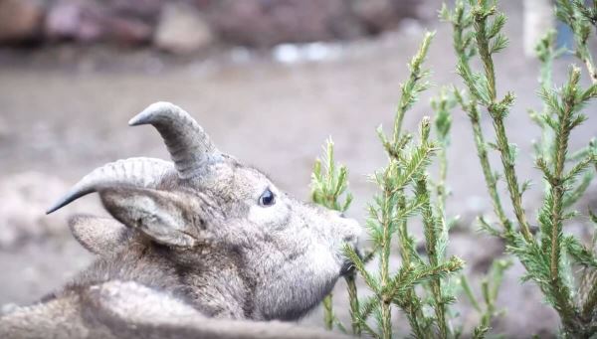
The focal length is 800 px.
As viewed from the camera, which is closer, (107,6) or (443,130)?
(443,130)

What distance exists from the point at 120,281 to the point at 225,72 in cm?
1024

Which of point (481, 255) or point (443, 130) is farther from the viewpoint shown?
point (481, 255)

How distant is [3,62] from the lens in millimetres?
13703

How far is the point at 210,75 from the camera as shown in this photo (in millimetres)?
13391

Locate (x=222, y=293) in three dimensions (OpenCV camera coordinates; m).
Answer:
(-0.36, 0.59, 3.78)

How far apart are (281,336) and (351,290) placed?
1.38m

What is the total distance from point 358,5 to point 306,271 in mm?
10531

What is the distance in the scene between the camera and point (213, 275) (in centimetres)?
379

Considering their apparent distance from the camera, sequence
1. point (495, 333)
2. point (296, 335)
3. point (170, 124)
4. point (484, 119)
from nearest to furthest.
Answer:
point (296, 335), point (170, 124), point (495, 333), point (484, 119)

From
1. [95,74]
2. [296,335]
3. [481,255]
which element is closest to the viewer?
[296,335]

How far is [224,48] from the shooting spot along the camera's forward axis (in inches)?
554

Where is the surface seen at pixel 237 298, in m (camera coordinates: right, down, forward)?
(-0.29, 0.62, 3.84)

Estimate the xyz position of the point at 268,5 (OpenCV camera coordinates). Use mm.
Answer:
(-534, -2887, 14000)

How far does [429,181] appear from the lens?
15.0 ft

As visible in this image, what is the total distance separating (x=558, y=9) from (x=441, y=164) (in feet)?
3.76

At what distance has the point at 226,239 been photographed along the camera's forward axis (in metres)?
3.89

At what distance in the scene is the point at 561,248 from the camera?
366 cm

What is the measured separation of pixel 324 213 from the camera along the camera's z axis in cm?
429

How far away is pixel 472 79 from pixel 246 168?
4.21ft

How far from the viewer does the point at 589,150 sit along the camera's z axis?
3830mm

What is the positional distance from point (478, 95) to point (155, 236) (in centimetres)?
159

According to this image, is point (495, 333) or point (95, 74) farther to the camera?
point (95, 74)
